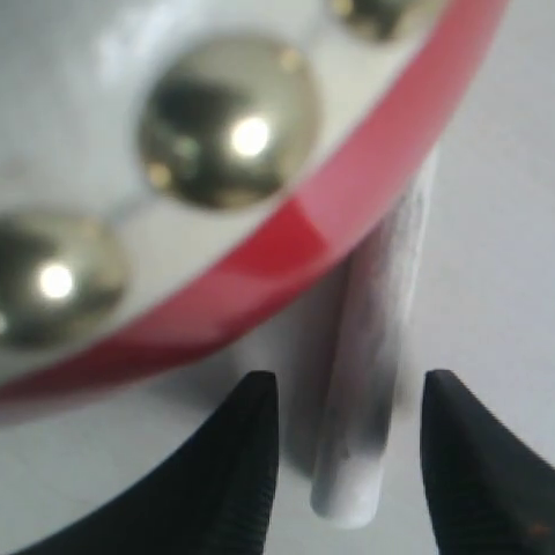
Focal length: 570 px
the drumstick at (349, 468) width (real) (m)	0.014
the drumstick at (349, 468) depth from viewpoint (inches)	4.9
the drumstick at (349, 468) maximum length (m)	0.069
